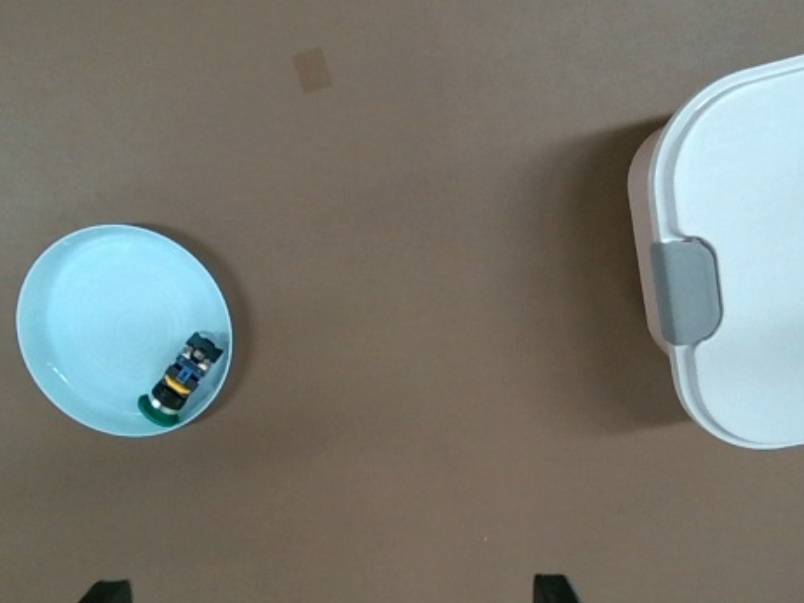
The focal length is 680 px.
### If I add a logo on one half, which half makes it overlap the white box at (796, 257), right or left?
right

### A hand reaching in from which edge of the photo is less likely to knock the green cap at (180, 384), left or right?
right

